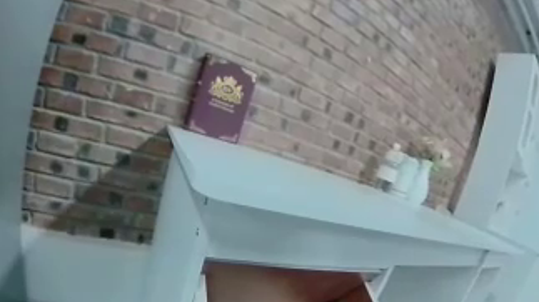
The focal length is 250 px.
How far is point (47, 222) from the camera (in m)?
0.629
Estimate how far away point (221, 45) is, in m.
0.678
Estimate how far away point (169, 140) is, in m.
0.707
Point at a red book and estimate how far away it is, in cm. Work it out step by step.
Location: (222, 100)
Edge pixels: (194, 91), (247, 108)
Span in pixels = √((247 − 194)² + (108 − 91)²) = 56 px
Physical span ≈ 15.5 cm
Depth = focal length × physical span / span in pixels = 250 × 15.5 / 56 = 69.2 cm
